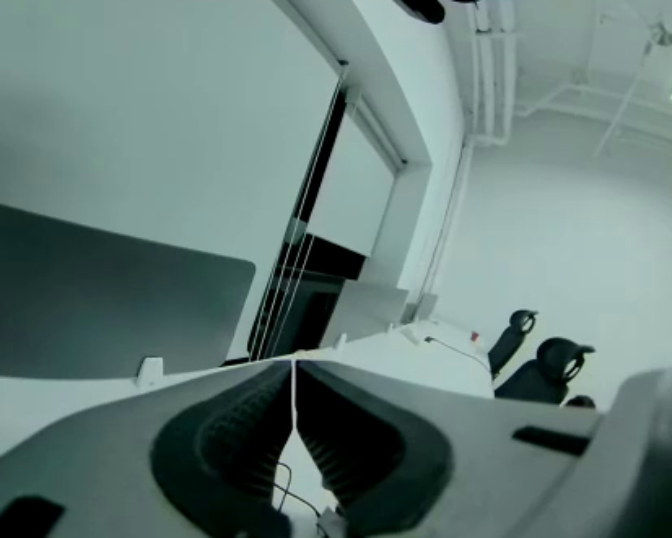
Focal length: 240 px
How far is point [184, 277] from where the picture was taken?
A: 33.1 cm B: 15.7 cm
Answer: A
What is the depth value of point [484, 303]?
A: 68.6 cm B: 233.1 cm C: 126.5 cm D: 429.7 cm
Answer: B
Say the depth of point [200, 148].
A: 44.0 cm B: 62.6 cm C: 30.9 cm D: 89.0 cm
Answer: A
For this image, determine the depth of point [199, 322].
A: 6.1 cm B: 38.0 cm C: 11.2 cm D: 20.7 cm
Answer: B
